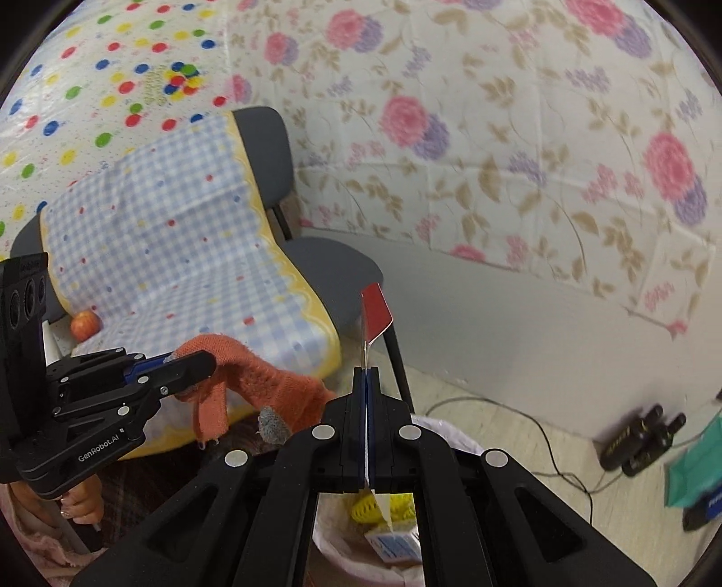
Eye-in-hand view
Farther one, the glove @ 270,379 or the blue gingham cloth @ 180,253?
the blue gingham cloth
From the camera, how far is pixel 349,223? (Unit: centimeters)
approx. 69.3 cm
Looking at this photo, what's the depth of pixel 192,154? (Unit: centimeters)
approx. 46.2 cm
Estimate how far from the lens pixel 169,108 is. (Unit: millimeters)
approx. 518 mm
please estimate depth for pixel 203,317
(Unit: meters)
approx. 0.374 m
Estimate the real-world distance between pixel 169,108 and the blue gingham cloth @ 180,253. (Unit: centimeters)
approx. 51.1 cm
